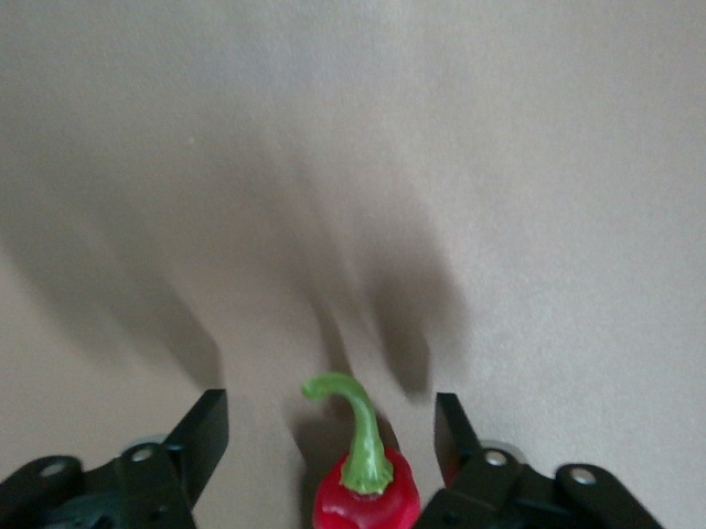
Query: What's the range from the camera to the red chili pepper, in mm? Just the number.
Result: 136
